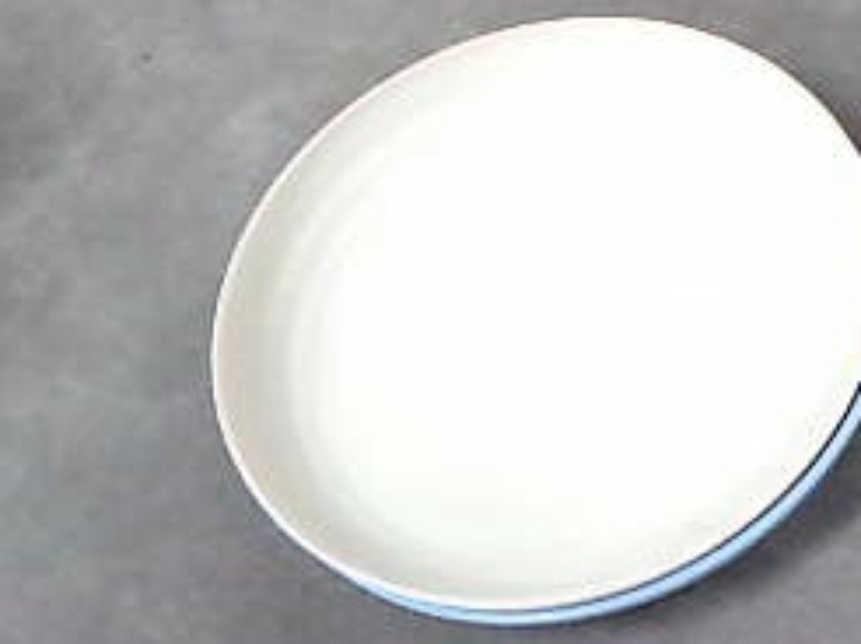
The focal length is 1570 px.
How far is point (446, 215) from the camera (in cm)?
51.4
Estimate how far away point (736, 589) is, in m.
0.430
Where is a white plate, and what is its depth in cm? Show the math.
Position in the image: (558, 302)
Edges: (281, 525), (827, 116)
Span in pixels = sqrt((827 - 281)**2 + (525 - 116)**2) = 682 px
Physical span ~ 19.8 cm
Distance from the camera = focal length * physical span / span in pixels = 1570 * 19.8 / 682 = 45.6 cm
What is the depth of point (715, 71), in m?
0.489
